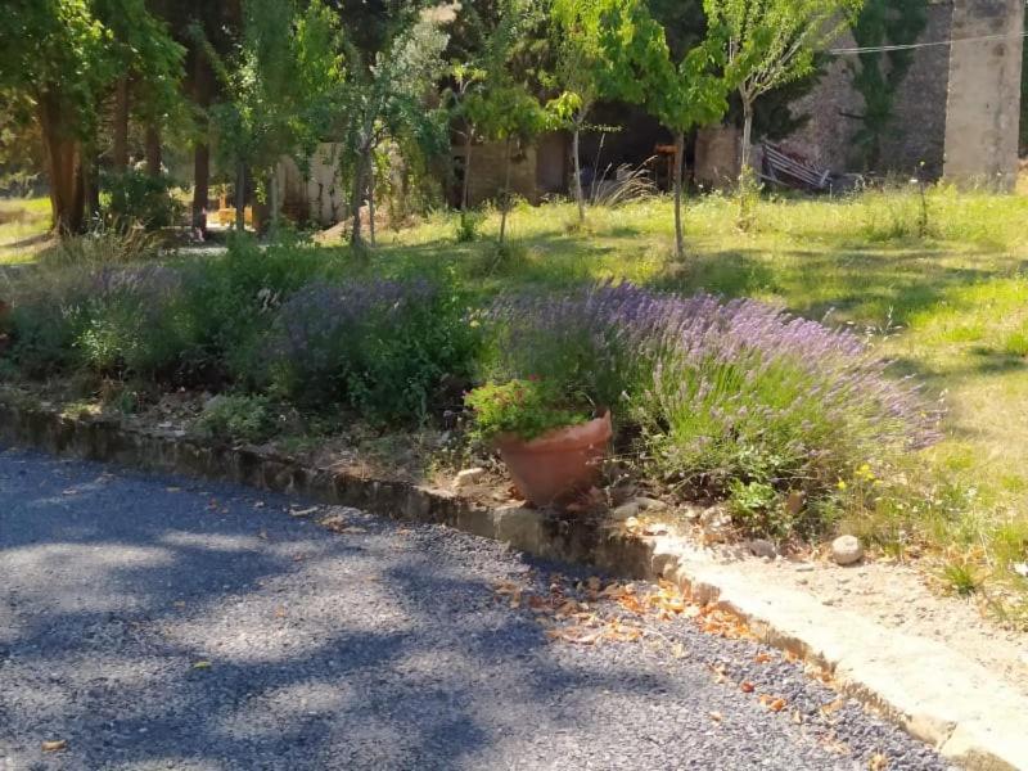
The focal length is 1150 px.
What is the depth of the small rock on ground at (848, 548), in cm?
434.4
